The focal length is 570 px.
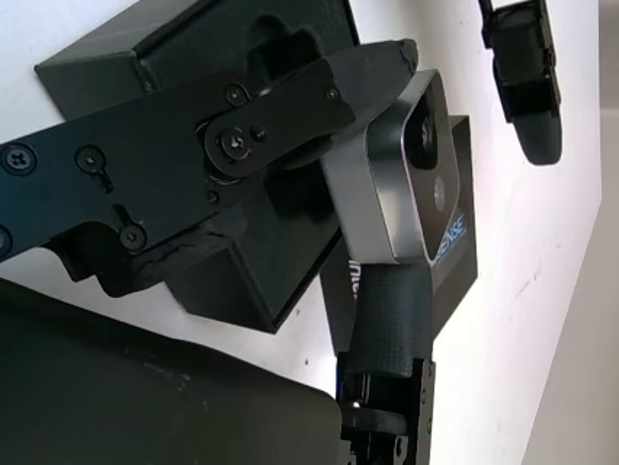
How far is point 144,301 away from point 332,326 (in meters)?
0.11

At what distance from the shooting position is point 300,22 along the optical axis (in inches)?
6.03

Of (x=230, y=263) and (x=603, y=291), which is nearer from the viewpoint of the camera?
(x=230, y=263)

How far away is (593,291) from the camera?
64.3 centimetres

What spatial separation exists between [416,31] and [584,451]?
1.458 ft

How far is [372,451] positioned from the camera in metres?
0.12

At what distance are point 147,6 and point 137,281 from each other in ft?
0.28

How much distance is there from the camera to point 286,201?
154mm

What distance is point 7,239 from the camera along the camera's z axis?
0.216 ft

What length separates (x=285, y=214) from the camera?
0.15 metres

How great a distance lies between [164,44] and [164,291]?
0.08 meters

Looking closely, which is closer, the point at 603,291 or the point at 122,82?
the point at 122,82

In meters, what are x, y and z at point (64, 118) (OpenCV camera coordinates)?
(-0.058, -0.027, 0.135)

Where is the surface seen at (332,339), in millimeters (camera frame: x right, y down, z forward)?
(10, 48, 256)

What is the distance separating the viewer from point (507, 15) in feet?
0.82

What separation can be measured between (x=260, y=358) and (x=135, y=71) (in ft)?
0.43

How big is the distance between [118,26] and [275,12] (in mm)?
38

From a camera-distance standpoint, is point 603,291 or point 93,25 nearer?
point 93,25

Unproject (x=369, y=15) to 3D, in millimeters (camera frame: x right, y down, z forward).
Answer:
(26, -95, 253)

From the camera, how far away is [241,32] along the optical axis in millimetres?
134

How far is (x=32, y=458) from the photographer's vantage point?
5.4cm
